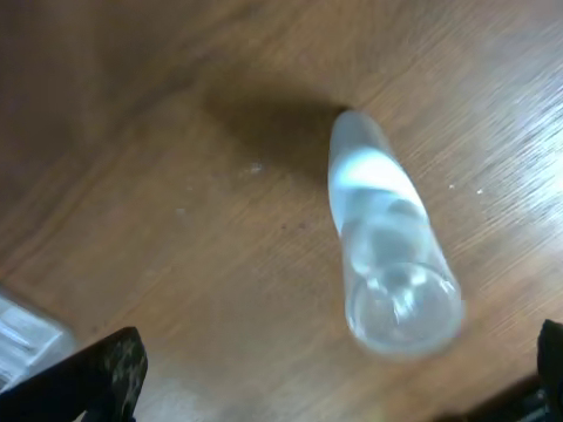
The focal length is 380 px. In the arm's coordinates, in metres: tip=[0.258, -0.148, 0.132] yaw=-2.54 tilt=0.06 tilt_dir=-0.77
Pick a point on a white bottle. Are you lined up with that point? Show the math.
White bottle: pixel (404, 303)
Spot straight below the gripper: (330, 180)
Gap right in the picture: about 0.020 m
Gap up in the picture: about 0.009 m, after correcting for the viewing angle (in raw pixels, the point is below the landing spot)
Picture right, in the arm's axes = (cos(yaw), sin(yaw)) = (cos(-2.54), sin(-2.54)) = (-0.824, -0.566)
Picture up, in the arm's axes = (-sin(yaw), cos(yaw)) = (0.566, -0.824)
Move = gap right * picture right + gap up * picture up = 0.020 * (-0.824, -0.566) + 0.009 * (0.566, -0.824) = (-0.011, -0.019) m
New position = tip + move = (0.258, -0.148) + (-0.011, -0.019) = (0.247, -0.167) m
Length of the move = sqrt((-0.011)^2 + (-0.019)^2) = 0.022 m
Lined up (within 0.02 m)? 0.022 >= 0.02, so no
